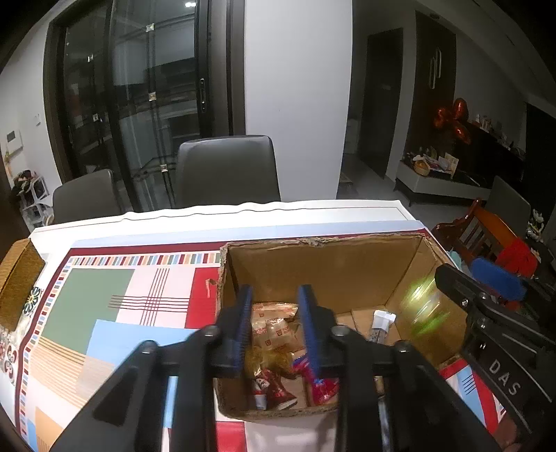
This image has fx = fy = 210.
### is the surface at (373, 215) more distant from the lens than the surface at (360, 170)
No

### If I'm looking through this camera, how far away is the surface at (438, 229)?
Around 560 millimeters

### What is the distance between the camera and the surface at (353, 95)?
Around 2669 millimeters

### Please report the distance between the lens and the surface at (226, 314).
Around 93 millimeters

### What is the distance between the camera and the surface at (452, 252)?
Around 565 millimeters

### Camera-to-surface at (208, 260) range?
Around 391 millimeters

